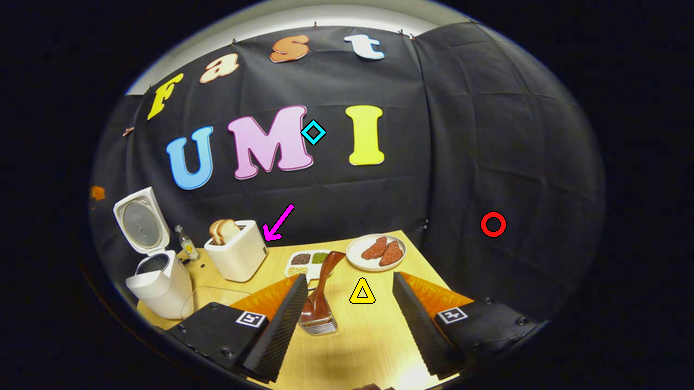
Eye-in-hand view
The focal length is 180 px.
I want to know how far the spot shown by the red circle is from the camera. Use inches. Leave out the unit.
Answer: 20
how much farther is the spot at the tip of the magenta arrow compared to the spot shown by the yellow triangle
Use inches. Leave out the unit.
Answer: 14
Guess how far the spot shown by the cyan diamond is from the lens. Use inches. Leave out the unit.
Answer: 26
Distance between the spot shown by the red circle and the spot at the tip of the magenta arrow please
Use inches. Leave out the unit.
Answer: 40
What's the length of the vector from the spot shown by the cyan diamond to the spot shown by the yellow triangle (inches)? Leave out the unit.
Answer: 26
